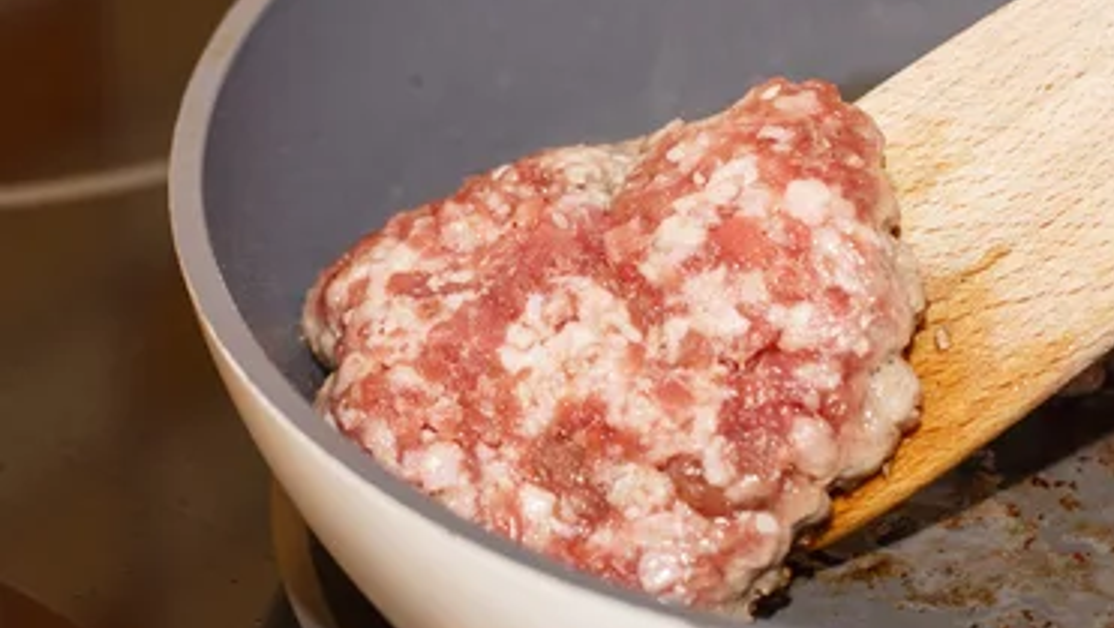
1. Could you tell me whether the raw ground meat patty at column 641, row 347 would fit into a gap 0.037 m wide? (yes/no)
no
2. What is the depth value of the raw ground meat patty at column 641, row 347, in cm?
45.5 cm
